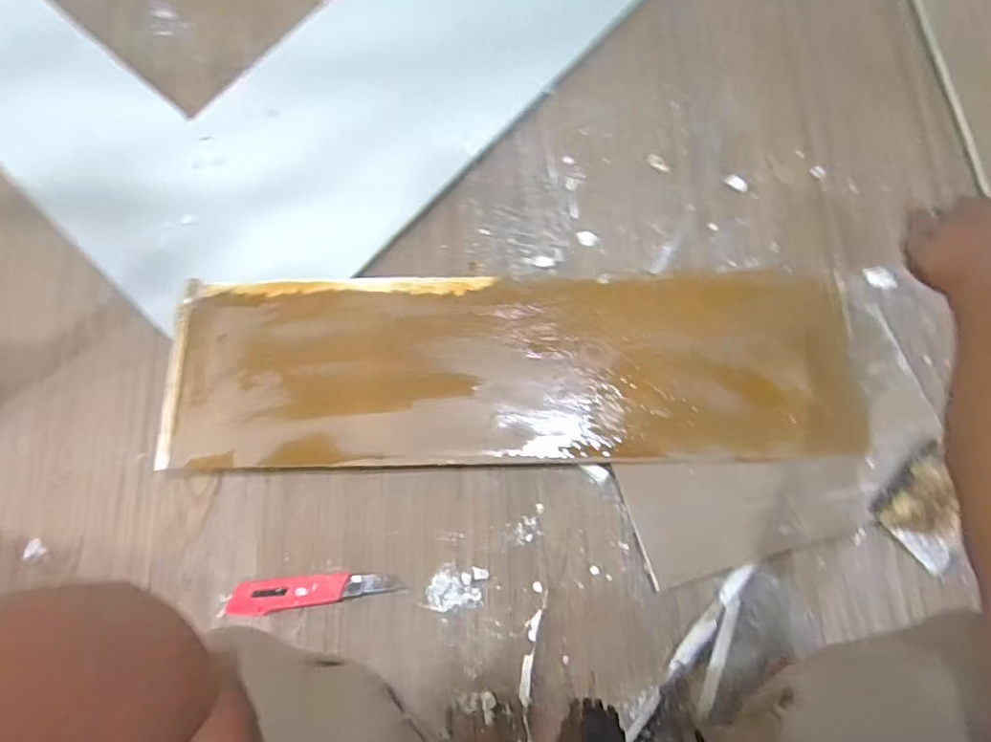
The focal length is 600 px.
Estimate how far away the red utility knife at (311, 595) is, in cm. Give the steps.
Edge pixels: (224, 604), (401, 585)
True span parallel to the image plane: about 19.1 cm
Span in the image = sqrt((401 - 224)^2 + (604 - 585)^2) = 178 px
Distance from the camera = focal length * true span / span in the image = 600 * 19.1 / 178 = 64.4 cm
